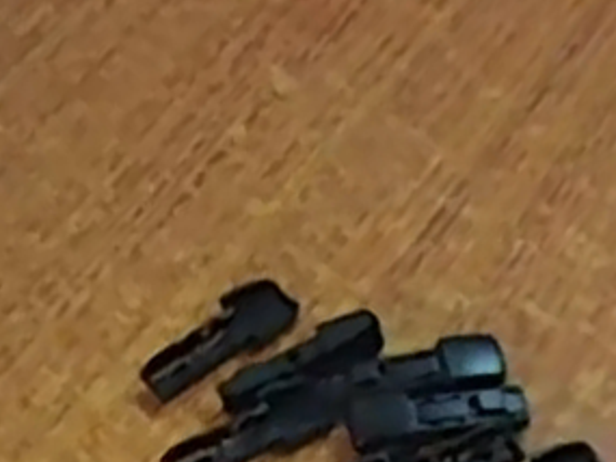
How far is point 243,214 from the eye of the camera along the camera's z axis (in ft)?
1.684

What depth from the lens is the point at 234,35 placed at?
565mm

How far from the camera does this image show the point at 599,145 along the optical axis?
0.518 meters

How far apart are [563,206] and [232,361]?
0.395 feet

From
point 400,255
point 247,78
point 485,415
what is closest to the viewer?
point 485,415

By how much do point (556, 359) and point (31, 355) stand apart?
6.31 inches

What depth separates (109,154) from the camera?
1.748 feet

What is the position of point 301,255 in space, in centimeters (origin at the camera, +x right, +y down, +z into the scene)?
(-0.2, 0.8, 49.9)

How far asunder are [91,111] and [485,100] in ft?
0.445

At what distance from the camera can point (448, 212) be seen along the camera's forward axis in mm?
505

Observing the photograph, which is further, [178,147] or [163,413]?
[178,147]

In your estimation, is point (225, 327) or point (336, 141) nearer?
point (225, 327)

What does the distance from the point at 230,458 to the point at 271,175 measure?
115 millimetres

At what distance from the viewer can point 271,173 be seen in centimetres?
52.4

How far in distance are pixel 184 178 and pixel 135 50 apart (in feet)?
0.212

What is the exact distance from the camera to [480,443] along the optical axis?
0.441 metres

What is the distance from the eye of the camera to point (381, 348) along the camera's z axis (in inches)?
18.45

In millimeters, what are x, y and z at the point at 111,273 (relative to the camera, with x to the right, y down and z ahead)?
(-62, 13, 501)

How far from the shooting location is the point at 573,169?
0.512m

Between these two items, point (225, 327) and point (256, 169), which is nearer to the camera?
point (225, 327)

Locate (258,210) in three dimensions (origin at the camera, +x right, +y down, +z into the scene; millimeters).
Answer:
(-16, -7, 514)

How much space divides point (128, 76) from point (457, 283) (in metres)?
0.148

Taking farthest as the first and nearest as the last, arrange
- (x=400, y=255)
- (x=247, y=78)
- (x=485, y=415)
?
(x=247, y=78), (x=400, y=255), (x=485, y=415)
